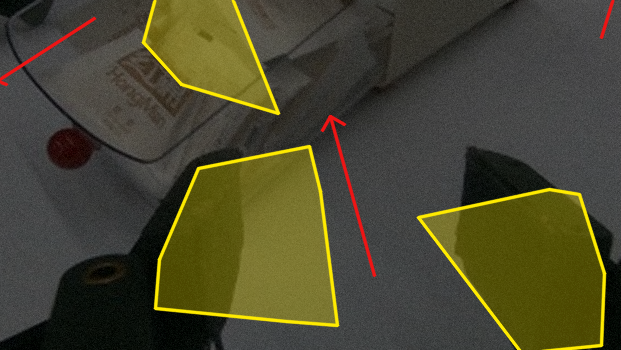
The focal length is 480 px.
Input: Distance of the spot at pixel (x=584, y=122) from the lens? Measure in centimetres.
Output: 24.3
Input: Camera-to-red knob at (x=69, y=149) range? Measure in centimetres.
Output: 19.1
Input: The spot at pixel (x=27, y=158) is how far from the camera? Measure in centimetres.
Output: 23.3
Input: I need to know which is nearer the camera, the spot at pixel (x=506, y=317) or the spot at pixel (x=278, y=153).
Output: spot at pixel (x=506, y=317)
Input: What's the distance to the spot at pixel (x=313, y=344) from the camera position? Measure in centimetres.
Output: 17.8
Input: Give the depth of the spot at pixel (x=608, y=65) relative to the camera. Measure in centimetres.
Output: 27.0
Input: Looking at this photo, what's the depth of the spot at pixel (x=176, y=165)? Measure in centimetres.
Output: 18.4
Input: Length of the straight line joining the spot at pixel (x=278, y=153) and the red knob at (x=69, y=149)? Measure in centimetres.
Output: 8.4
